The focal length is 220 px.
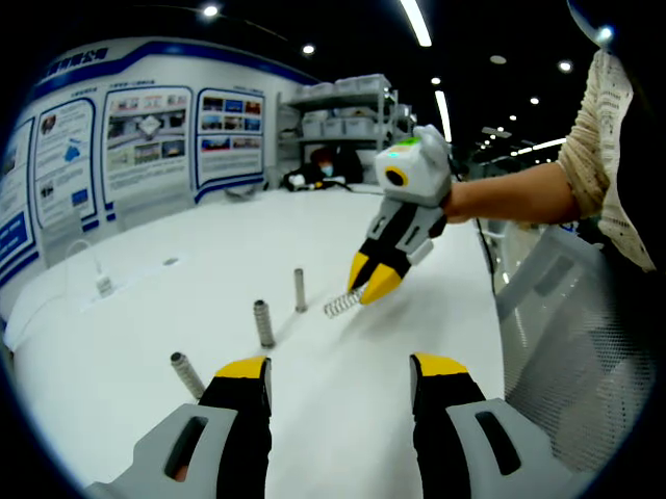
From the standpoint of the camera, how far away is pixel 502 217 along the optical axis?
0.231 meters

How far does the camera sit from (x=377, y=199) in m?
1.095

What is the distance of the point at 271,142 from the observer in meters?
2.517

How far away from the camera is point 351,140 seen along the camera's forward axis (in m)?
2.388

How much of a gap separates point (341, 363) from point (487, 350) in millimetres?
173

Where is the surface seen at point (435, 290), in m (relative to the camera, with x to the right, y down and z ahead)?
(0.157, 0.057, 0.322)

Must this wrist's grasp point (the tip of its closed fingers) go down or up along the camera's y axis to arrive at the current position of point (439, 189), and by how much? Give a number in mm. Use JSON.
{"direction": "up", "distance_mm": 126}

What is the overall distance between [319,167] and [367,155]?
1.195m

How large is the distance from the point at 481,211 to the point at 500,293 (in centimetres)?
16.1

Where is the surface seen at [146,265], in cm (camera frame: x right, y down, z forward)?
(-42.7, 2.4, 36.0)

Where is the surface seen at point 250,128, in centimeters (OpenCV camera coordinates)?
(-101.2, -149.0, 215.7)

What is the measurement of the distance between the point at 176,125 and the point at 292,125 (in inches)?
69.11

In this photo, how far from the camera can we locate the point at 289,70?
231.7 centimetres

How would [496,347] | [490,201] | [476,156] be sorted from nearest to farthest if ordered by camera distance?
[496,347]
[490,201]
[476,156]

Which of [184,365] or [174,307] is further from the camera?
[174,307]

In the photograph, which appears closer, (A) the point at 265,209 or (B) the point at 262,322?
(B) the point at 262,322

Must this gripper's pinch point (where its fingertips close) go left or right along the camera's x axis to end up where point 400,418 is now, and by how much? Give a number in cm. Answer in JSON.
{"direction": "right", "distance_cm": 4.9}

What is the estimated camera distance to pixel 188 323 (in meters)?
0.229

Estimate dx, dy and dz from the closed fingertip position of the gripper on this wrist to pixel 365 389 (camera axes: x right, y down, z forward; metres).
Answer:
(0.023, 0.062, 0.055)

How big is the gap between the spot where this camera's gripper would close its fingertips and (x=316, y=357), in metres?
0.104

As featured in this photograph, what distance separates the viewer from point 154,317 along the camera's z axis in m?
0.224

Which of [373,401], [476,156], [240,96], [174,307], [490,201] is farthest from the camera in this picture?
[476,156]

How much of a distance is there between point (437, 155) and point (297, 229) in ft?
1.484

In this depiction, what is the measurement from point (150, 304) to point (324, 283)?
289mm

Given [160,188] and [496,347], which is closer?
[496,347]

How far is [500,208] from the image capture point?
0.730 ft

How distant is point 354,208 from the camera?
2.820 feet
